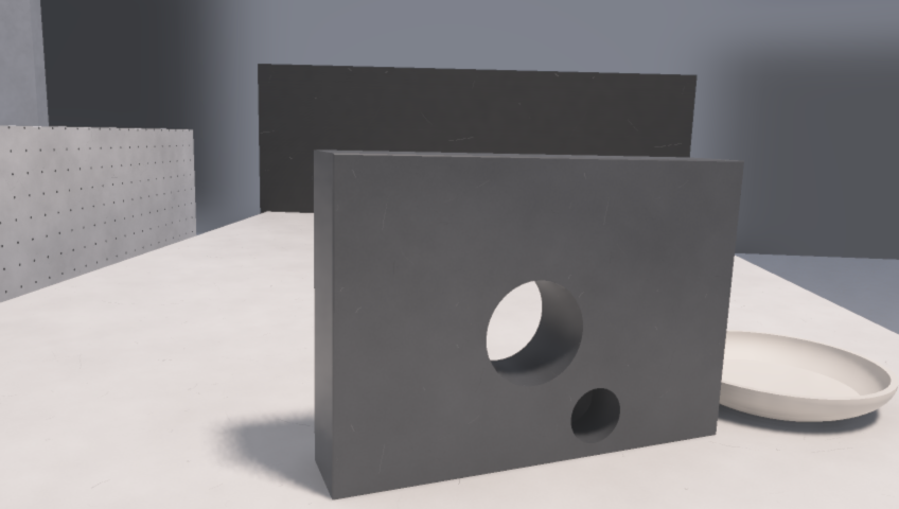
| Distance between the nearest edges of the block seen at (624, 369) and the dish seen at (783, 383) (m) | 0.010m |
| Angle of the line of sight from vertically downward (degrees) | 80 degrees |
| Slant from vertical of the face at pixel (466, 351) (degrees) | 0 degrees |
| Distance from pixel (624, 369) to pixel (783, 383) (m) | 0.140m |
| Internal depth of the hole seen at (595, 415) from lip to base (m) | 0.021m |
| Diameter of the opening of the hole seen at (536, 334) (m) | 0.043m |
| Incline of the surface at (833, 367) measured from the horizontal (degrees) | 45 degrees |
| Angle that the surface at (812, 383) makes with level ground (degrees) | 0 degrees |
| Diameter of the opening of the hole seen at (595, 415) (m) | 0.025m |
